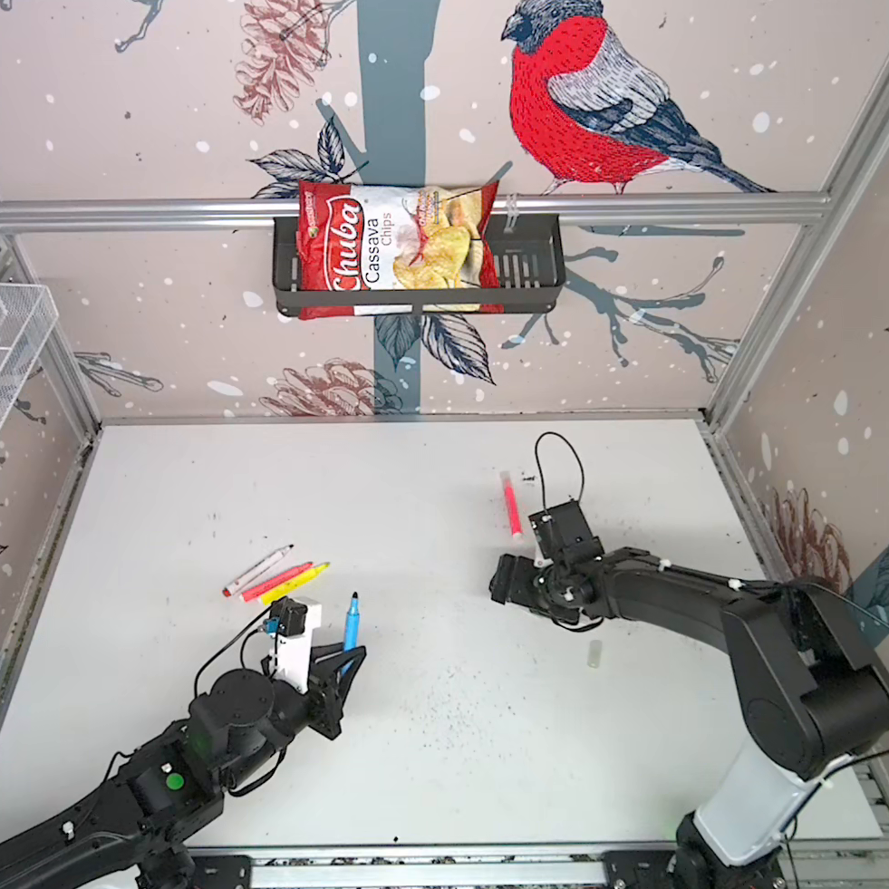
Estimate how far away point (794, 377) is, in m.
1.057
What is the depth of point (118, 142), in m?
0.894
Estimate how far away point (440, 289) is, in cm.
89.9
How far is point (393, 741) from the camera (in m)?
0.862
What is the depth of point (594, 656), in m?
0.929
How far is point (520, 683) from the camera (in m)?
0.921
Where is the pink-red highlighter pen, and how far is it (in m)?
(510, 496), 1.126 m
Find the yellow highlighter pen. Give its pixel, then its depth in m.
(296, 584), 1.000 m
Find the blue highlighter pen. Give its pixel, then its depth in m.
(352, 637), 0.747 m
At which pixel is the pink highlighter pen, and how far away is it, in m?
(248, 596), 0.996 m
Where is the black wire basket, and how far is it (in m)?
(532, 252), 0.963 m
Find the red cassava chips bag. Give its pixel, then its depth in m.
(353, 235), 0.886 m
